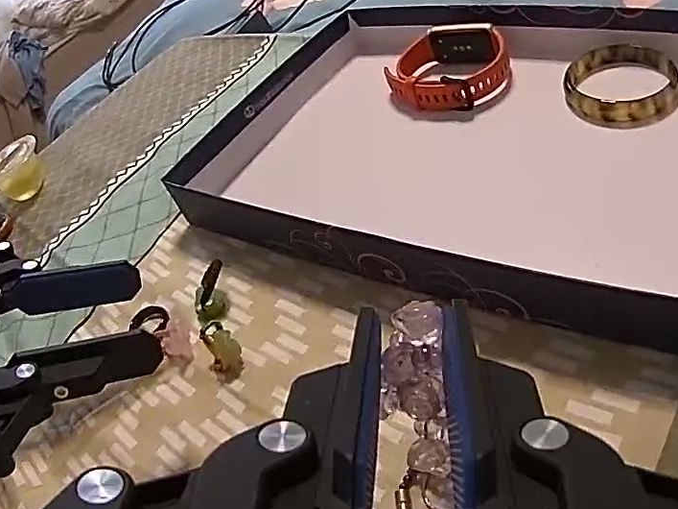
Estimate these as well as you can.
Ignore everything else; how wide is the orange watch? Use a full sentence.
The real width of the orange watch is roughly 71 mm.

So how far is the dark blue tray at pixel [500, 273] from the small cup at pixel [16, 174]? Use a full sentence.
The small cup lies at a distance from the dark blue tray of about 400 mm.

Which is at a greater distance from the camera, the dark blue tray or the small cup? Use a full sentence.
Of the dark blue tray and the small cup, the one farther from the camera is the small cup.

